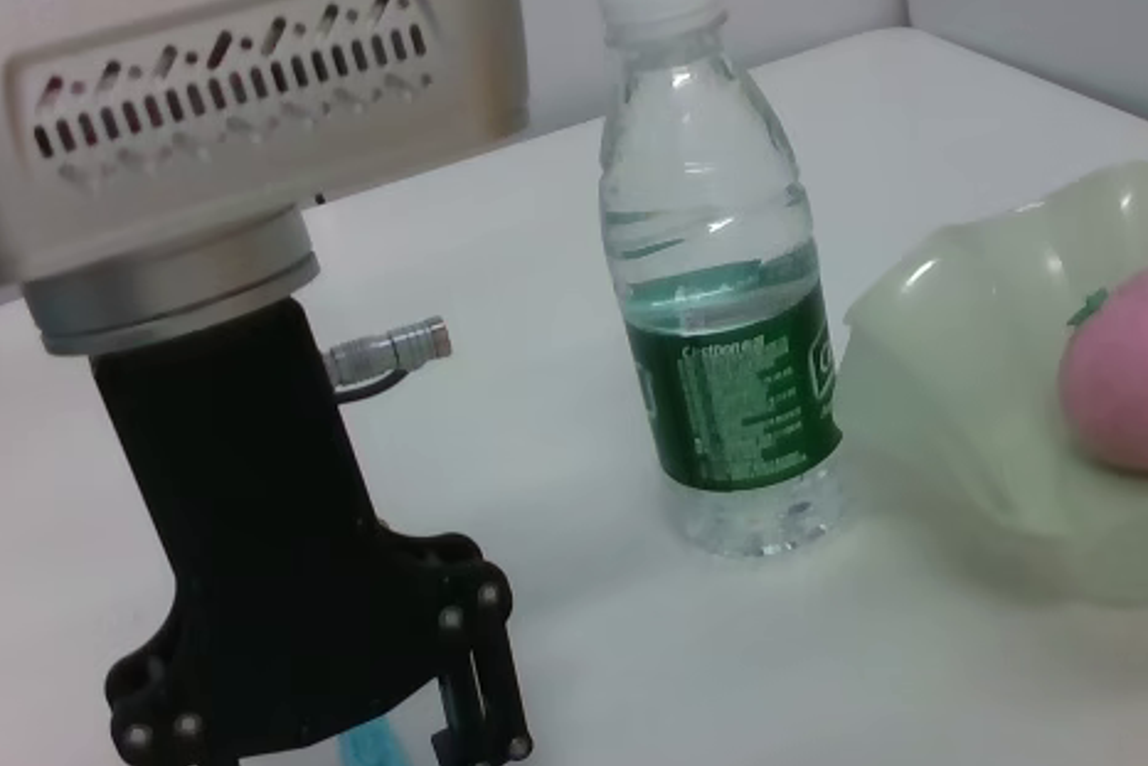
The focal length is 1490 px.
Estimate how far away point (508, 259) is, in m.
0.700
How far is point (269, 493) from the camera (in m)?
0.294
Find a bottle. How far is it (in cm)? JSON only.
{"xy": [720, 262], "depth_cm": 40.6}
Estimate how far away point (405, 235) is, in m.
0.750
